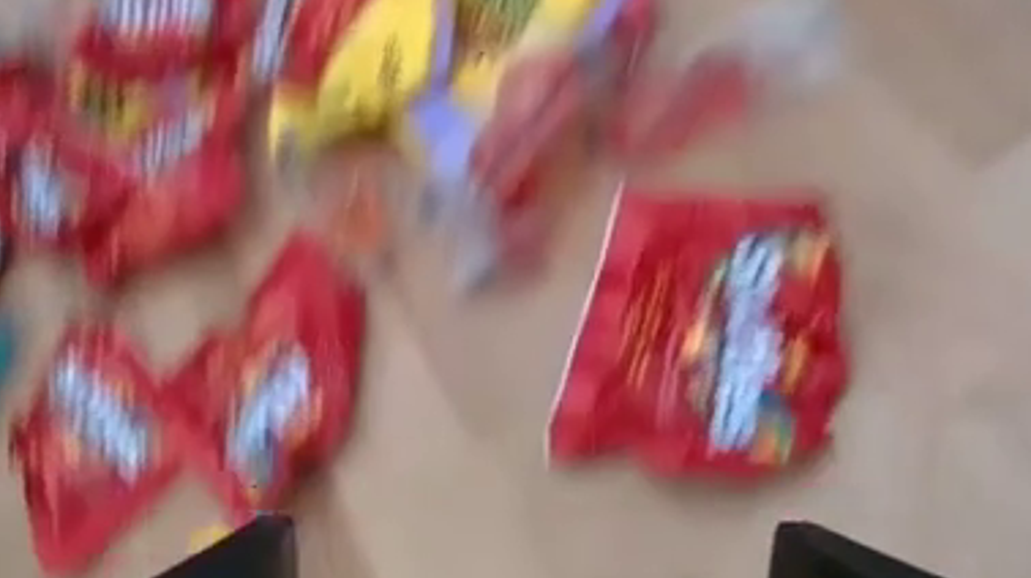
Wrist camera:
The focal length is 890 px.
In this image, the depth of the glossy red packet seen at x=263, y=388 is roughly 273mm.
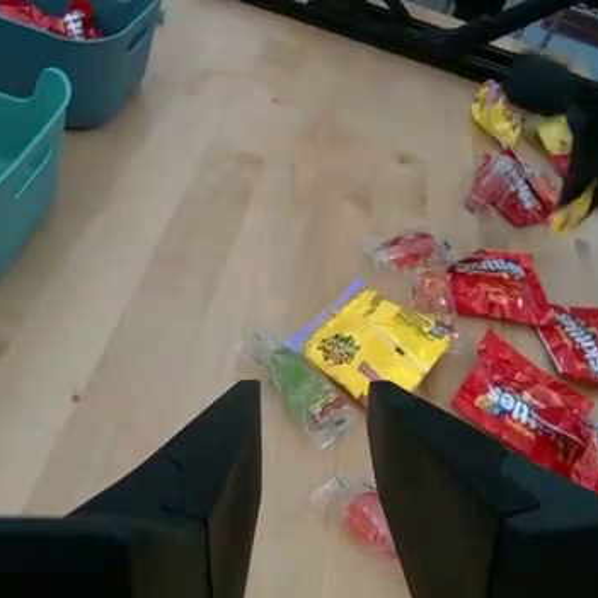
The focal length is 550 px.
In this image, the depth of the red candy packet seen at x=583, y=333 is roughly 392mm.
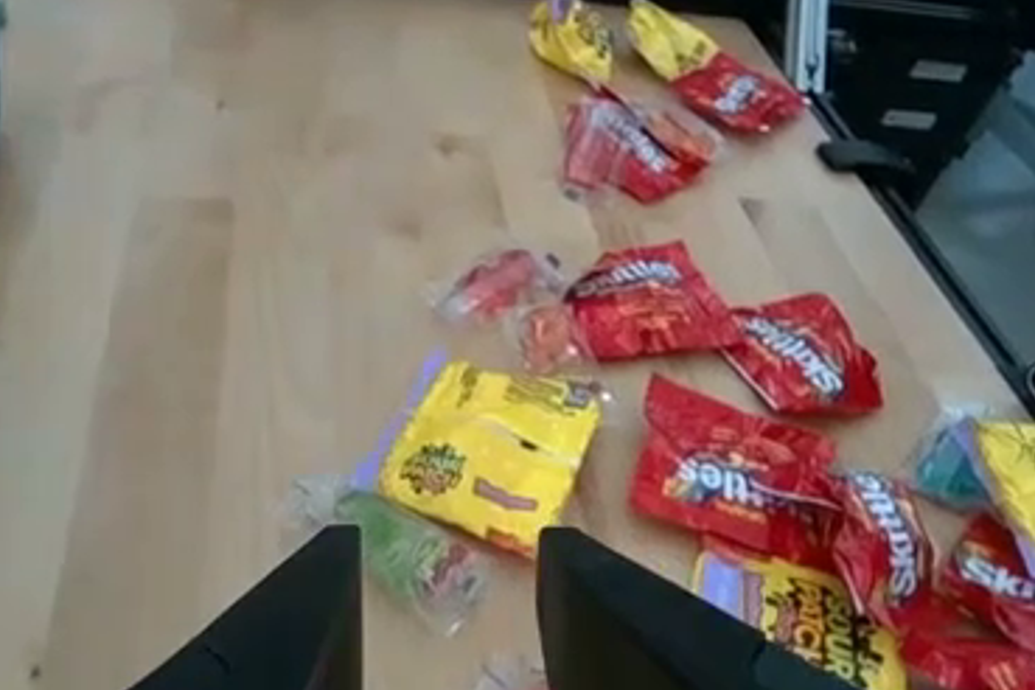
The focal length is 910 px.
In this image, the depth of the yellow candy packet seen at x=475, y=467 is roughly 340mm.
